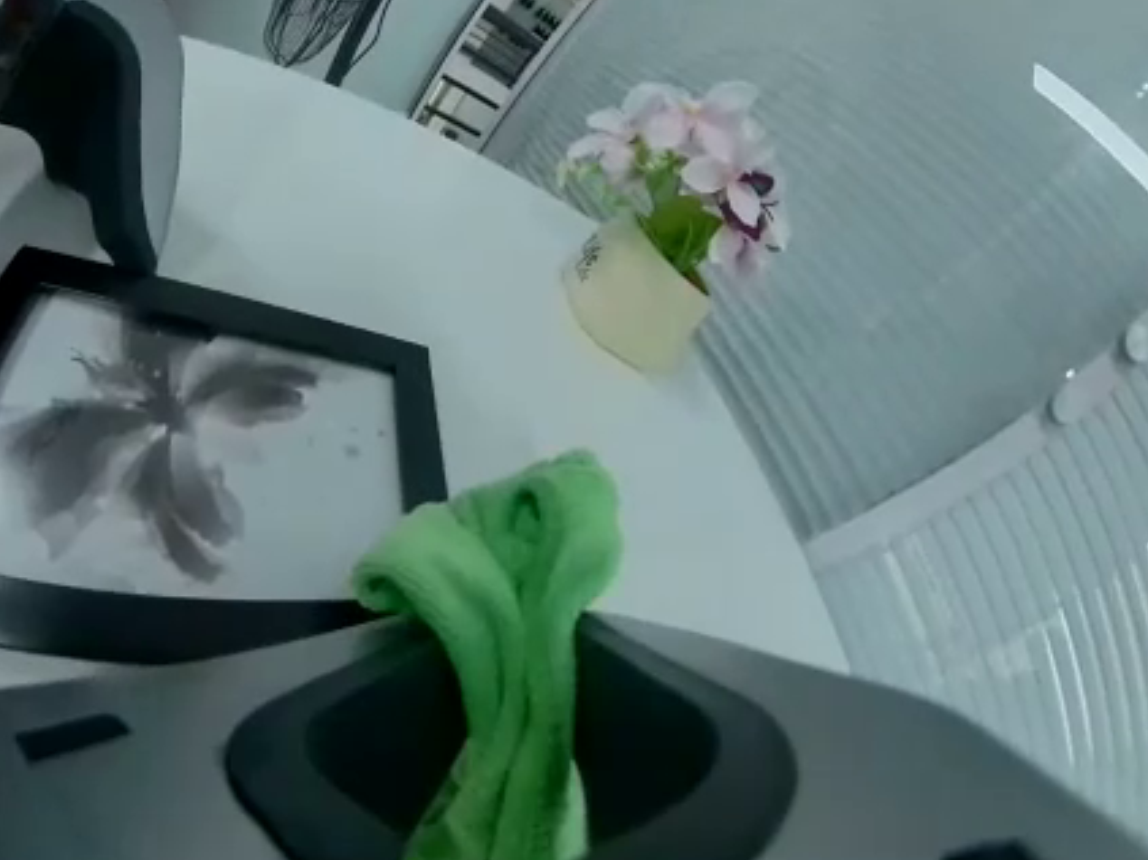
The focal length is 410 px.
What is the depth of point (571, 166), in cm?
25.2
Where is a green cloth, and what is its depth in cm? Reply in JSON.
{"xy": [500, 571], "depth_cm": 9.8}
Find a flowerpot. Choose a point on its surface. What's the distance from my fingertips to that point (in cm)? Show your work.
Where the fingertips would meet: at (494, 604), depth ≈ 10.7 cm
Flowerpot: at (628, 294), depth ≈ 27.3 cm
Ahead = object depth - fingertip depth = 27.3 - 10.7 = 16.6 cm
Right of the fingertips ≈ 8.2 cm
Down from the fingertips ≈ -13.5 cm
Total distance = √(ahead² + right² + down²) = √(16.6² + 8.2² + (-13.5)²) = 22.9 cm
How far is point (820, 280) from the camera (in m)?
0.374
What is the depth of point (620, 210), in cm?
28.5
